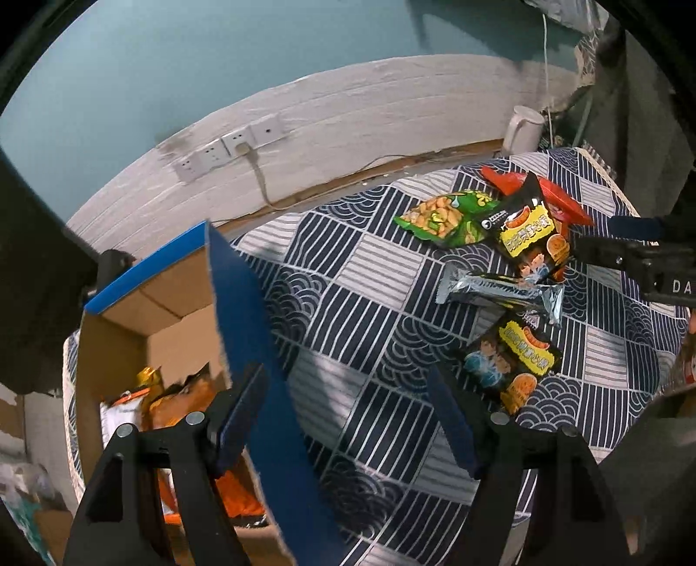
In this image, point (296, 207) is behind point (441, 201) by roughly 24.4 inches.
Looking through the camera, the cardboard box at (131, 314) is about 10.2 inches away.
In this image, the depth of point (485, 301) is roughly 10.2 inches.
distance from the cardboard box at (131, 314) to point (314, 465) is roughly 11.1 inches
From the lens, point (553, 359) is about 7.3 inches away.
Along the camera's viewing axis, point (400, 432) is 7.9 inches out.
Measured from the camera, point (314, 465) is 8.1 inches away.
